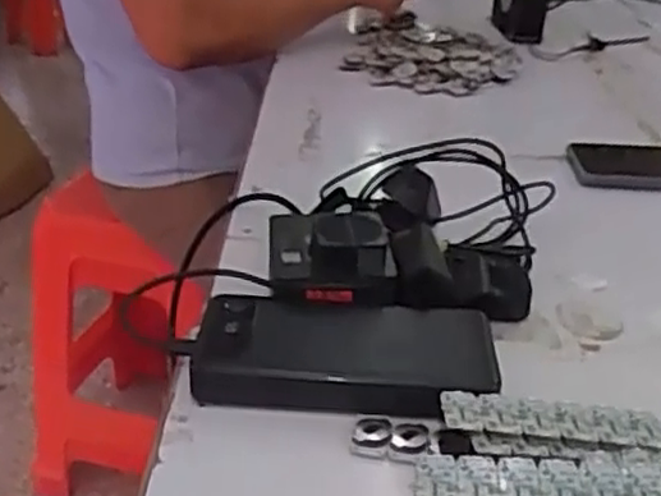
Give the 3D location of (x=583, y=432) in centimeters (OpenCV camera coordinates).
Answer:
(11.8, 8.6, 39.4)

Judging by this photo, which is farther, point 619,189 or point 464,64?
point 464,64

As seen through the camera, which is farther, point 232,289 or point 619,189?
point 619,189

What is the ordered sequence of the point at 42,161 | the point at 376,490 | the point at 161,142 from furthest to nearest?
the point at 42,161
the point at 161,142
the point at 376,490

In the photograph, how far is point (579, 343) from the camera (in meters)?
0.498

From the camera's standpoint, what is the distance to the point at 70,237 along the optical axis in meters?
1.239

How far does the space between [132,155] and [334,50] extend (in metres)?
0.307

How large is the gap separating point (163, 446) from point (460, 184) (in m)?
0.285

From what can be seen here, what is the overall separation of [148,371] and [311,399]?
1.341m

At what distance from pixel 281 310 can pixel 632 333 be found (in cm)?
21.9

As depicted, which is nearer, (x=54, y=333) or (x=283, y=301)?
(x=283, y=301)

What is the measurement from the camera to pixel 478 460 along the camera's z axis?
0.383 m

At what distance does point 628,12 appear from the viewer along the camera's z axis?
4.605 feet

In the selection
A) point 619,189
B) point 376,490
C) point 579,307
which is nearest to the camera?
point 376,490

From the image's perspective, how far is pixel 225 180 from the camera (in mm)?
1105

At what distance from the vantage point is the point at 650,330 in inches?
20.74

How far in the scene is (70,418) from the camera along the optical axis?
1.358 meters

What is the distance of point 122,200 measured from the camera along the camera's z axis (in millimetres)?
1181

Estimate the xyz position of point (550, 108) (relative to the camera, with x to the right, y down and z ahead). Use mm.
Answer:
(252, -160, 968)

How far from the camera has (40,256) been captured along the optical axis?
1.297 m

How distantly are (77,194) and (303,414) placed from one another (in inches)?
34.51

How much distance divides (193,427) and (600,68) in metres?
0.788

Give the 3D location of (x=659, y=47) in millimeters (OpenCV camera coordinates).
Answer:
(427, -260, 1098)
